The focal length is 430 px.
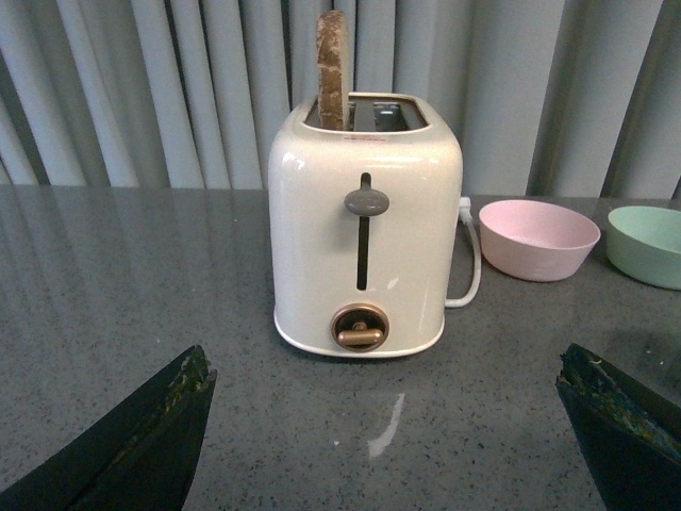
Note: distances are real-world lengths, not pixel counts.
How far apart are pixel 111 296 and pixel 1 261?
162mm

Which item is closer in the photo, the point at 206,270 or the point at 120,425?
the point at 120,425

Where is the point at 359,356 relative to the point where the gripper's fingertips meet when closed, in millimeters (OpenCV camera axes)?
(4, 45, 196)

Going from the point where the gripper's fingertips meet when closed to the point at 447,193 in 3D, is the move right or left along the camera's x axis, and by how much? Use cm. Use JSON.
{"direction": "right", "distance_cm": 5.5}

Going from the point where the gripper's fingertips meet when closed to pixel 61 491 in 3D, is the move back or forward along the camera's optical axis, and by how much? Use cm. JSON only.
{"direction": "back", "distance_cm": 4.2}

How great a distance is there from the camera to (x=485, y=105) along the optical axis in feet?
1.856

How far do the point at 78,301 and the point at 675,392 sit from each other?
0.485 metres

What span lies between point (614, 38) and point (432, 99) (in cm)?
22.1

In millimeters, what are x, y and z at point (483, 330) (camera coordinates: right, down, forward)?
(118, 57, 351)

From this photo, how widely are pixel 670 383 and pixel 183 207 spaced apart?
1.820 ft

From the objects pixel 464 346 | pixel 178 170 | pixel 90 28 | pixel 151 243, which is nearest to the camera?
pixel 464 346

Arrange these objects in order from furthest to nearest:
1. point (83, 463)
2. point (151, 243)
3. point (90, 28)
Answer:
1. point (90, 28)
2. point (151, 243)
3. point (83, 463)

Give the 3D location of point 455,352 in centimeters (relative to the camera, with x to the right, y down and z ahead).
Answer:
(8.9, 7.0, 32.7)

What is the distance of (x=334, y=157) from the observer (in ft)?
0.793

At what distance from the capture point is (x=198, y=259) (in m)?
0.452

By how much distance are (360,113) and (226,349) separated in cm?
22.4

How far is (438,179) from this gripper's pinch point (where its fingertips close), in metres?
0.167

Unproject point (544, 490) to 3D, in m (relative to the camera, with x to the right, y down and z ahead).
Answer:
(0.112, 0.125, 0.230)

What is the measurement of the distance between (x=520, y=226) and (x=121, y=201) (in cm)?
53.1

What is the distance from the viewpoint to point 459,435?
26.1 cm

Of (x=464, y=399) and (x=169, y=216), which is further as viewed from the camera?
(x=169, y=216)

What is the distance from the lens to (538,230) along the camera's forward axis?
0.485 meters

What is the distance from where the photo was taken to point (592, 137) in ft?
1.890

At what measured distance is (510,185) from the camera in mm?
622

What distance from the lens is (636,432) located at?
7.6cm

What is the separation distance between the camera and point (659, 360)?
323 millimetres

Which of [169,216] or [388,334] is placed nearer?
[388,334]
